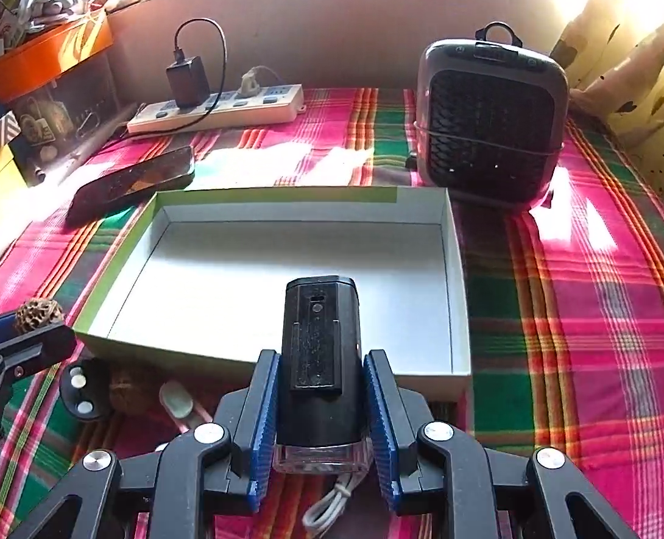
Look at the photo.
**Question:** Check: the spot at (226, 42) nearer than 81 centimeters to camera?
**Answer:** yep

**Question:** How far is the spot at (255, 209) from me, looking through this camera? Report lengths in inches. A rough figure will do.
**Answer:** ~11 inches

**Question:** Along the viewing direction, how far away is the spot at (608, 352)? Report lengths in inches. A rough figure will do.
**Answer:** ~8 inches

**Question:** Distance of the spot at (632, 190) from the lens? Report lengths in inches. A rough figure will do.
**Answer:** ~12 inches

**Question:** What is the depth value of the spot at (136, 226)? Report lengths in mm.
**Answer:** ~266 millimeters

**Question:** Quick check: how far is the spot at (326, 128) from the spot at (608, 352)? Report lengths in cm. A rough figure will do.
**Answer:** ~36 centimeters

